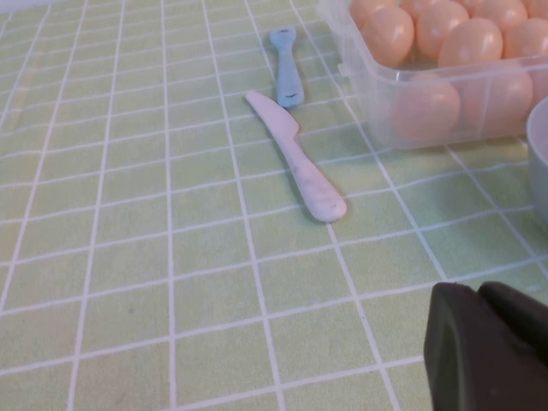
- Is it the surface at 57,56 or the surface at 425,169 that's closer to the camera?
- The surface at 425,169 is closer.
- What is the Euclidean distance between the surface at 58,104 and the surface at 338,213?
- Roughly 29.8 centimetres in a straight line.
- What's the depth to the surface at 326,339?
- Estimated at 25.3 centimetres.
